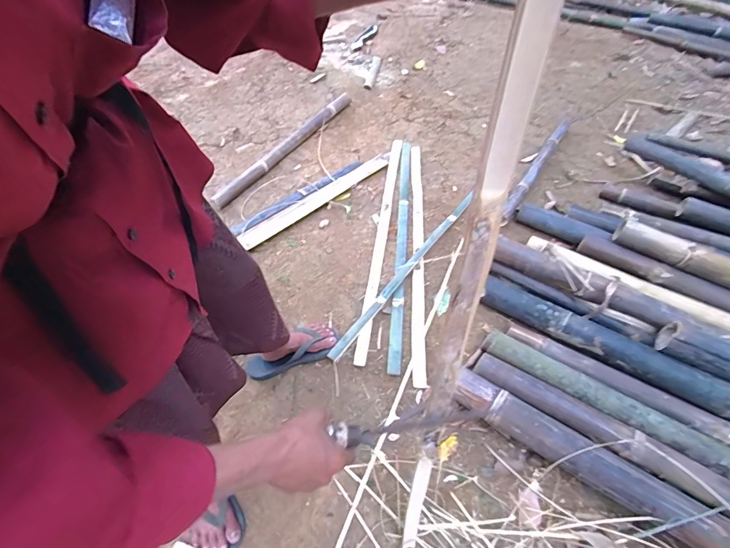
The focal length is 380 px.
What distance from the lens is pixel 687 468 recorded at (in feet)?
2.740

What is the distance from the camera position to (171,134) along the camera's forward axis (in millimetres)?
514

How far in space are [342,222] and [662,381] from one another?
1057 millimetres

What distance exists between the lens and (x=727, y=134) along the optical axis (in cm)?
177.1

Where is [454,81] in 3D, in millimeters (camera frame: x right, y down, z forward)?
(463, -996, 1988)

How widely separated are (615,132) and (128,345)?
80.87 inches

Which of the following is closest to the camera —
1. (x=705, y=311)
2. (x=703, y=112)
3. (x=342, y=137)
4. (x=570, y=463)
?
(x=570, y=463)

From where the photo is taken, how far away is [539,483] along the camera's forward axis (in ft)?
2.943

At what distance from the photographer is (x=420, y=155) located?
161.0 cm

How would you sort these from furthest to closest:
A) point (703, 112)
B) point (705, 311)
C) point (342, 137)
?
point (703, 112)
point (342, 137)
point (705, 311)

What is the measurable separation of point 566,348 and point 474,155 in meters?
0.925

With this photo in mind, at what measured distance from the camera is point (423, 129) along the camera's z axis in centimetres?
177.9

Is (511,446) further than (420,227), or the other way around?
(420,227)

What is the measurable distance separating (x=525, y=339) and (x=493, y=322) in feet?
0.365

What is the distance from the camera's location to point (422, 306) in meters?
1.168

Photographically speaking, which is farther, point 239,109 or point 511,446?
point 239,109

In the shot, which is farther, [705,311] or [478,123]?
[478,123]

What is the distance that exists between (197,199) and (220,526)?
0.717 metres

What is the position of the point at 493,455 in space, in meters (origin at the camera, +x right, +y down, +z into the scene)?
(0.312, 0.442, 0.934)

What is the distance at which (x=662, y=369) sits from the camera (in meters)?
0.958

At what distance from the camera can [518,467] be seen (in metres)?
0.916

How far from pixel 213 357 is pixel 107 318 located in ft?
1.041

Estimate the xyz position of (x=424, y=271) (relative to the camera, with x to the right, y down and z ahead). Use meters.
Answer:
(0.192, -0.007, 1.241)
